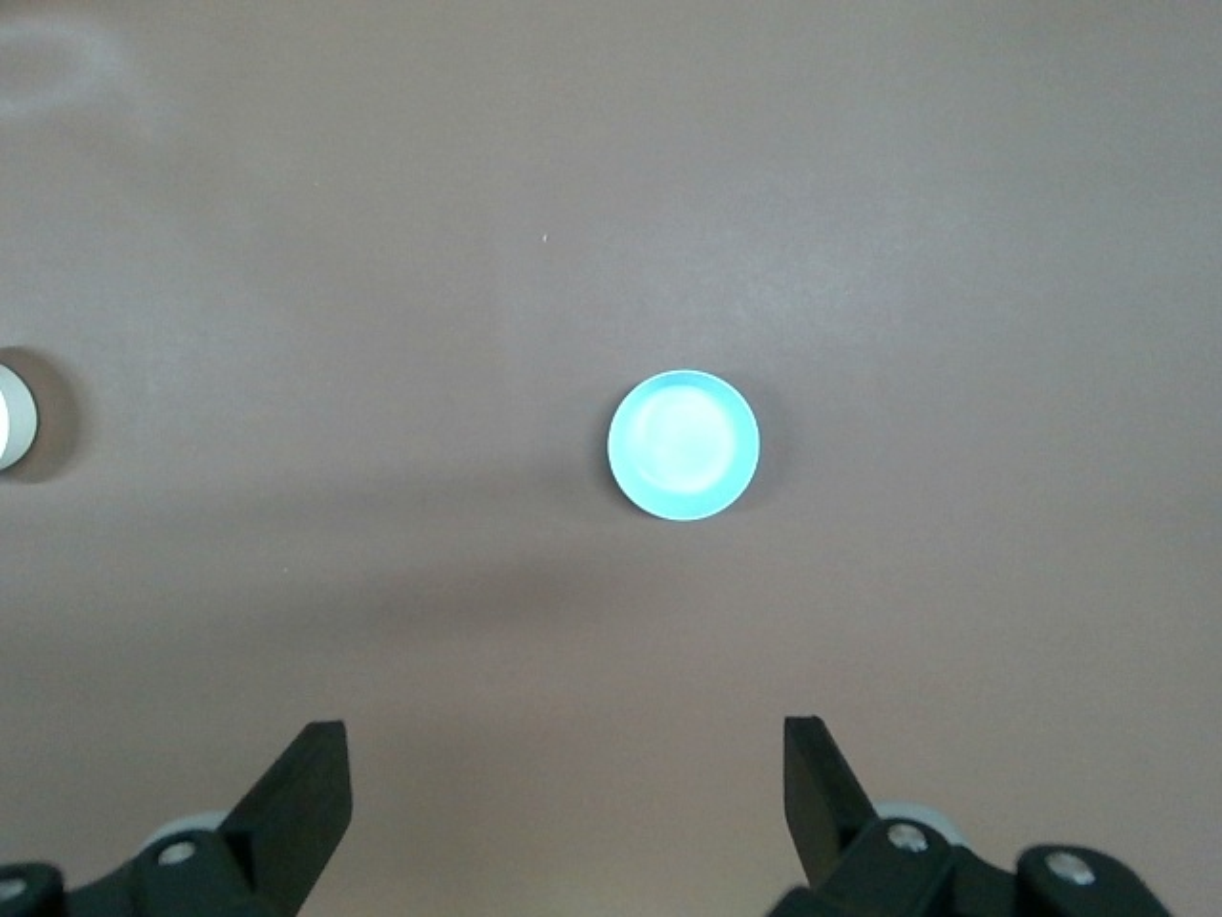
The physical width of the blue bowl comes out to 5.0 inches.
